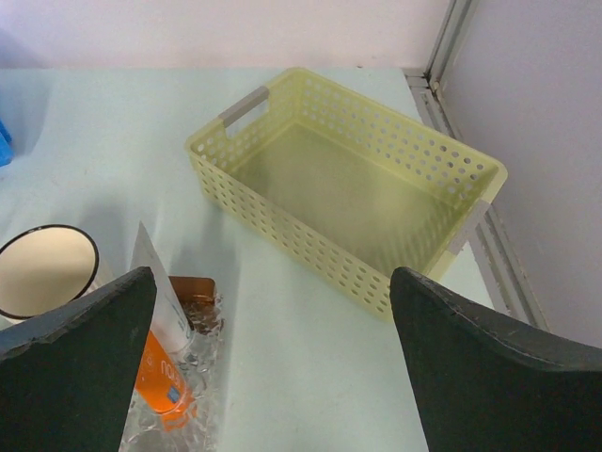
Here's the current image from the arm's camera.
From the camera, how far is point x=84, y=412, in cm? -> 9.0 centimeters
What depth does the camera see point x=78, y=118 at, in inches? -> 22.1 inches
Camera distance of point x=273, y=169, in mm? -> 522 millimeters
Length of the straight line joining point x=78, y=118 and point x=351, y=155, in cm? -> 39.3 centimeters
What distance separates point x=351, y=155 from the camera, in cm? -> 54.7 centimeters
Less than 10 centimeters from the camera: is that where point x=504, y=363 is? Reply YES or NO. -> YES
